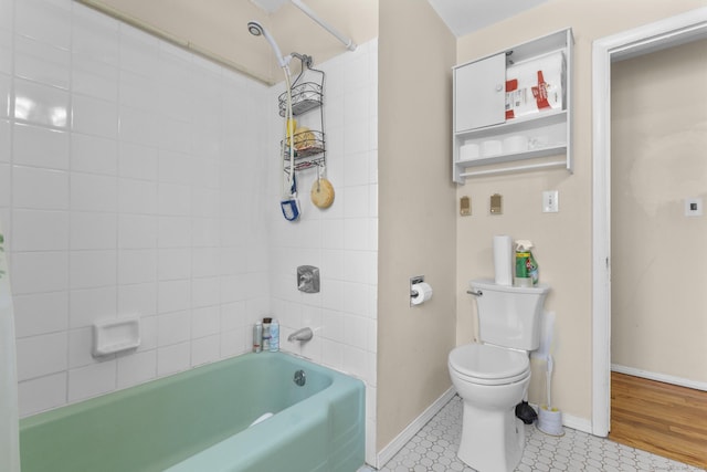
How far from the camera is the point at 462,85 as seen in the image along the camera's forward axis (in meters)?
1.93

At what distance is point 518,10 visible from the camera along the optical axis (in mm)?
1895

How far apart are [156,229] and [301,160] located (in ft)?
2.49

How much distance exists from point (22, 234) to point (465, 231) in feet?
6.91

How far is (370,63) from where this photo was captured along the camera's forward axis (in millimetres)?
1468

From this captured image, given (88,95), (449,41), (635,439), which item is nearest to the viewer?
(88,95)

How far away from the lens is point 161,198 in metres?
1.45

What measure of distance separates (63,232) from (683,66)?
3613 mm

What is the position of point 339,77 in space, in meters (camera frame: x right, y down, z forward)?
(-0.07, -0.77, 1.58)

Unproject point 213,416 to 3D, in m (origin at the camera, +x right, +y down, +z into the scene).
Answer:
(-0.66, 0.85, 1.54)

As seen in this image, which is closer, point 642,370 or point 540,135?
point 540,135

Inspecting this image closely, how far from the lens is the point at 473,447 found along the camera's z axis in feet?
4.78

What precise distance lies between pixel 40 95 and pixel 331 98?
111cm

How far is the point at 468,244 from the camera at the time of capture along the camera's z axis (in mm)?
2096

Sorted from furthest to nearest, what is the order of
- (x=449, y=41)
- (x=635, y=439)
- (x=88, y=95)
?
(x=449, y=41)
(x=635, y=439)
(x=88, y=95)

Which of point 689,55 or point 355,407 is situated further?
point 689,55

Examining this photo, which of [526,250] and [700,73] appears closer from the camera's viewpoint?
[526,250]

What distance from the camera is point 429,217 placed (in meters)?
1.84

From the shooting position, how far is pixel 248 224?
1.81 m

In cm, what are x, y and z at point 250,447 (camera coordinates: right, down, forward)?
(-32, 65, 100)

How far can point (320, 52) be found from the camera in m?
1.67

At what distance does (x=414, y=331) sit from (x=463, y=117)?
126cm

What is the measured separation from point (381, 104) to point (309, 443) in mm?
1407
